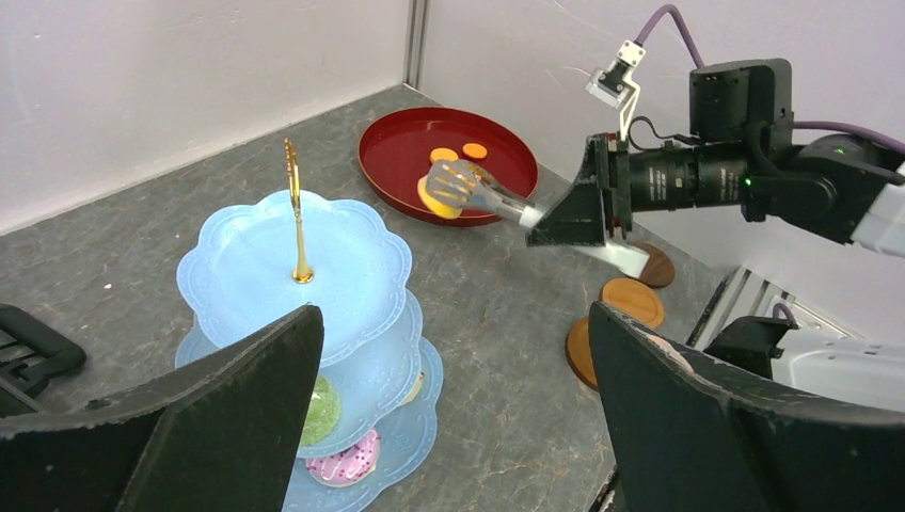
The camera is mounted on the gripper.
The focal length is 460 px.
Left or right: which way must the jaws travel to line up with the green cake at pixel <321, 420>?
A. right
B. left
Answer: B
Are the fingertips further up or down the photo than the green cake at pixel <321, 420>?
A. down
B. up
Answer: B
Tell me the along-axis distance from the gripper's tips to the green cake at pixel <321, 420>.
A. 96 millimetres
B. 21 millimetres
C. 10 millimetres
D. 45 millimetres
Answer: D
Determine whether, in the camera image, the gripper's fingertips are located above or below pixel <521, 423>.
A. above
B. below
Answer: A
